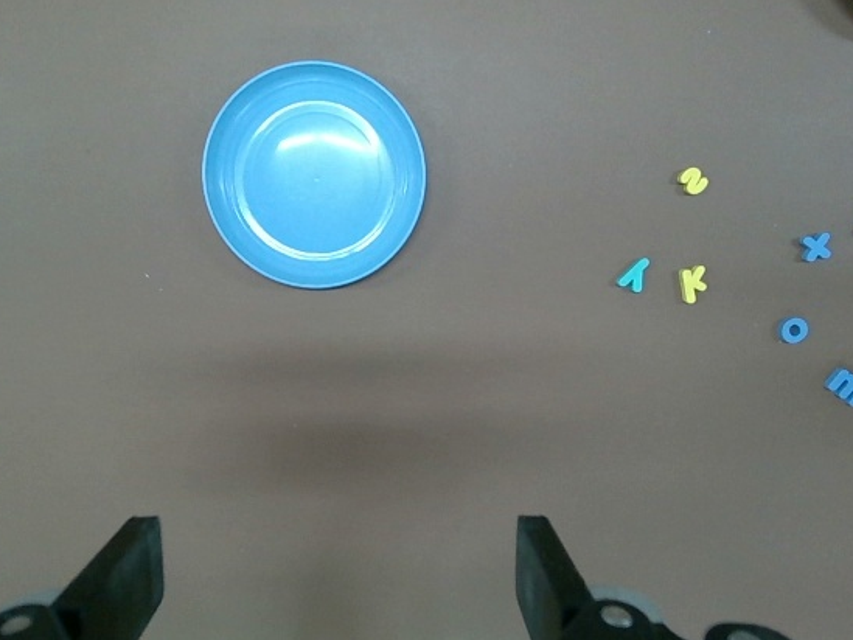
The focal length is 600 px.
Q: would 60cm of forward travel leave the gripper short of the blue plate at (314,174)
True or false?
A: False.
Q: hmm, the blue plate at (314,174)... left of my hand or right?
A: Going by the photo, left.
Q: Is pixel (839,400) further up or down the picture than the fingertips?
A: Pixel (839,400) is further up in the picture.
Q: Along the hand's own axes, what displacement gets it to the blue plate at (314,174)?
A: It's 4.9cm to the left, 14.4cm up and 39.7cm forward in the gripper's frame.
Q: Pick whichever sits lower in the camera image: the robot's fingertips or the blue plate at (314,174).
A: The robot's fingertips are lower in the camera image.
